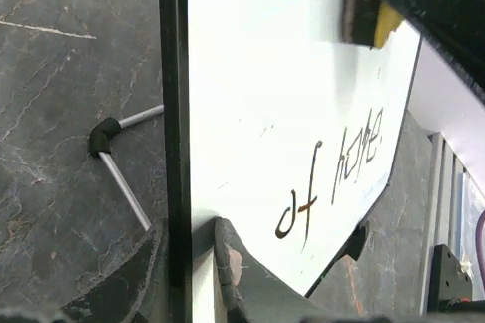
[INFO] the whiteboard at (266,86) sideways distance from gripper: Right by 1.0 inches
